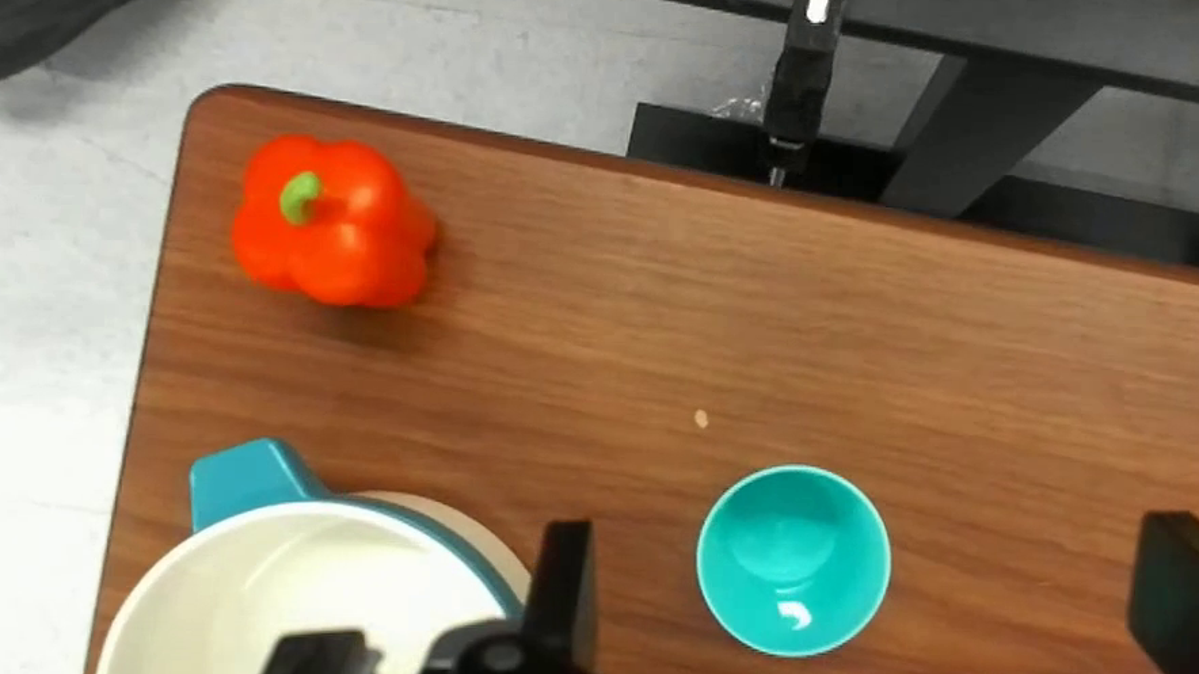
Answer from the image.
> What's the grasp width for the empty cup near column 790, row 570? Report lengths in centimeters.
5.8 centimetres
> Depth estimate for the empty cup near column 790, row 570, please. Report lengths in centimeters.
32.0 centimetres
